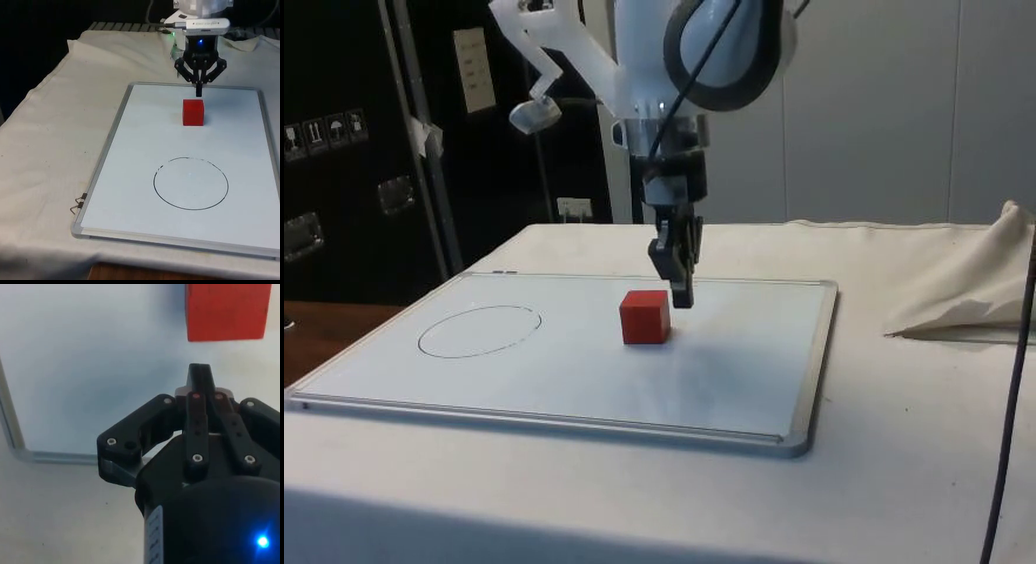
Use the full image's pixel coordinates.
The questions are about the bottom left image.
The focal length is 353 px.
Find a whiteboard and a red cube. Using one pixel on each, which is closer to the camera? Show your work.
Whiteboard: pixel (85, 354), depth: about 30.1 cm
Red cube: pixel (227, 311), depth: about 22.1 cm
Comparison: 22.1 < 30.1
Closer to the camera: red cube
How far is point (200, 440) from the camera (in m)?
0.150
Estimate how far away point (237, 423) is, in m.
0.161
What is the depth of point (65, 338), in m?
0.292
